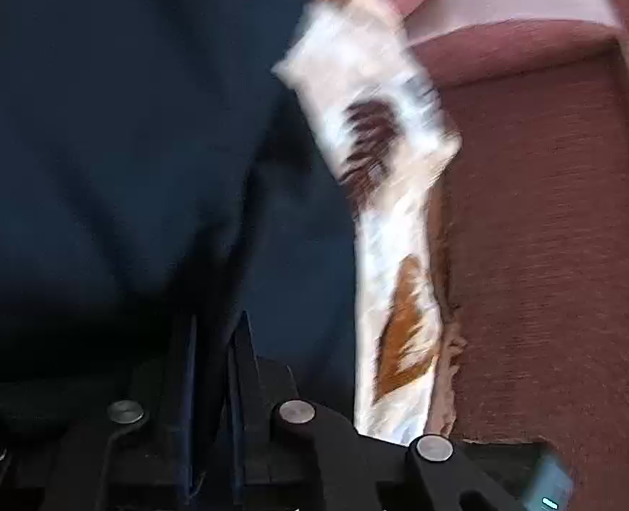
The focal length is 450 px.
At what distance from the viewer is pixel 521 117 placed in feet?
1.889

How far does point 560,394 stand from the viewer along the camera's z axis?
49.1 cm

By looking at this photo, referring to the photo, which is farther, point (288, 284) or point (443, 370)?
point (443, 370)

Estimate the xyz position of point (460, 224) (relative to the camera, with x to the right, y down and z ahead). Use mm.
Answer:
(202, -39, 594)

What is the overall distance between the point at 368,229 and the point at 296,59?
0.152 m

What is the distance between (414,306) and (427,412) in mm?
106

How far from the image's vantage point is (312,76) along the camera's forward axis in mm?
346

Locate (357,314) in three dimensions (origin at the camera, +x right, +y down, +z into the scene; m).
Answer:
(0.025, 0.034, 0.256)

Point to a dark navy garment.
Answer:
[57, 112]

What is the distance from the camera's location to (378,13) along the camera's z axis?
15.57 inches

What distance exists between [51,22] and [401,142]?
1.128 feet

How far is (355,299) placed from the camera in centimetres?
25.4

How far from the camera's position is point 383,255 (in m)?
0.393

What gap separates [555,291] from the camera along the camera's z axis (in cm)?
52.1

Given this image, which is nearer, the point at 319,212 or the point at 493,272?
the point at 319,212

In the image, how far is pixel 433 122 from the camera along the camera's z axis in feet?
1.462

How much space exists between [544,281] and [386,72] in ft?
1.099

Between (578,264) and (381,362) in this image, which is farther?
(578,264)
